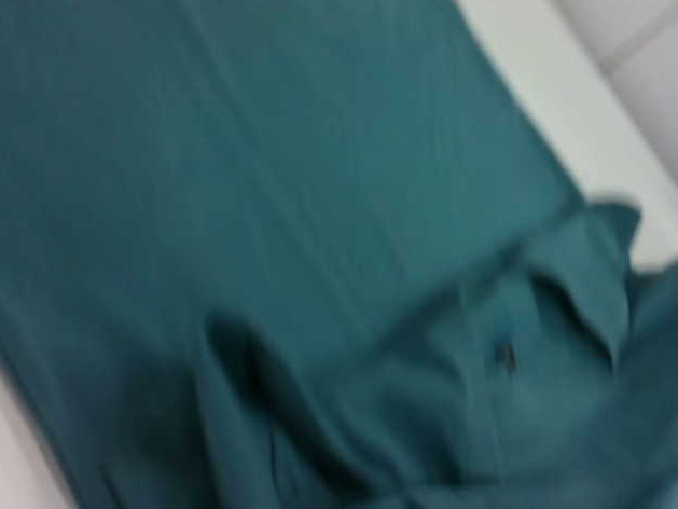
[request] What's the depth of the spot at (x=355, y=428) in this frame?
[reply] around 30.6 cm
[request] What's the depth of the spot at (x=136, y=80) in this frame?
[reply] around 33.5 cm
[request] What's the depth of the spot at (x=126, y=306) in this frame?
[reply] around 26.5 cm
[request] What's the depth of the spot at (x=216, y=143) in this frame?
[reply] around 34.9 cm
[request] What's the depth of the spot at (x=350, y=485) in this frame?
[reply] around 29.4 cm
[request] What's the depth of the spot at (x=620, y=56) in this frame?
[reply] around 86.6 cm
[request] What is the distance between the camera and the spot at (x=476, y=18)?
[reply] around 71.4 cm
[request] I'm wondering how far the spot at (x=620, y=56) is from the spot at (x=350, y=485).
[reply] around 76.5 cm
